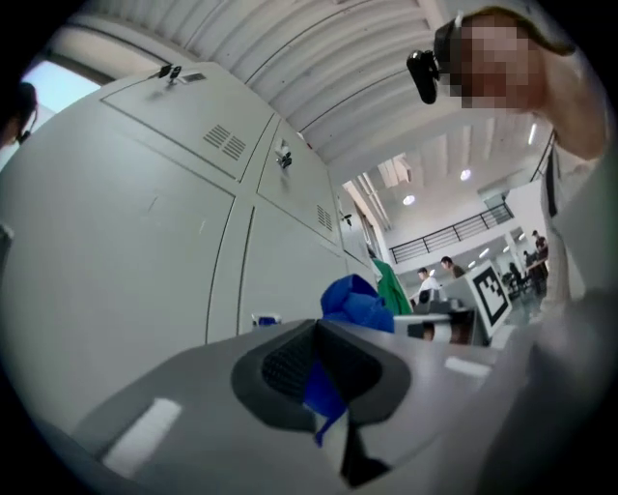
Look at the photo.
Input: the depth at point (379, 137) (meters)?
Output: About 1.250 meters.
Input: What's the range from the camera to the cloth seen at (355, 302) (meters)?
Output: About 0.114 meters.
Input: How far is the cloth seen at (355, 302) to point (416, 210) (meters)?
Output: About 6.829 meters.
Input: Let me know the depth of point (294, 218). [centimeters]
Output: About 28.3 centimeters.
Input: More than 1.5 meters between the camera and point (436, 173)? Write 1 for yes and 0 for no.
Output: 1
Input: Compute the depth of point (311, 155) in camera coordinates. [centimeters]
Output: About 51.7 centimeters.
